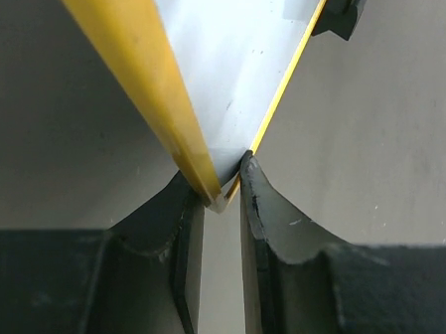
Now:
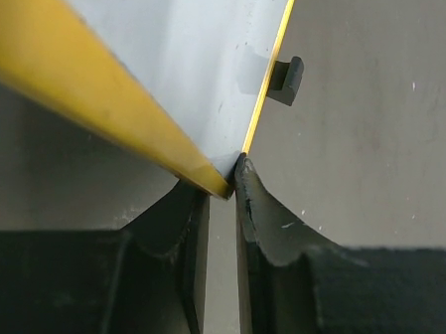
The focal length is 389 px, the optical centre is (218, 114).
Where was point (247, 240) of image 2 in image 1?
on the gripper
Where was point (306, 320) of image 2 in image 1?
on the gripper
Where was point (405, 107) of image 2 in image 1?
out of view
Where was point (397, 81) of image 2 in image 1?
out of view
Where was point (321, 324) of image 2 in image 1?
on the gripper
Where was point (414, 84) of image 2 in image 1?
out of view
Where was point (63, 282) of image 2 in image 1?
on the gripper
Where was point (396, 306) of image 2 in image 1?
on the gripper
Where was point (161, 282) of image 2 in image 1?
on the gripper
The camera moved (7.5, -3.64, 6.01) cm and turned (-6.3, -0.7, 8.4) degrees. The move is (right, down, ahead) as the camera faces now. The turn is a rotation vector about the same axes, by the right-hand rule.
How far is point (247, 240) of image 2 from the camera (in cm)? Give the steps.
In image 1: it moves with the camera, so can't triangulate
Depth by eye ≈ 7.8 cm
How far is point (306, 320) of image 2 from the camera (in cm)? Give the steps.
In image 1: it moves with the camera, so can't triangulate
Depth by eye ≈ 4.0 cm
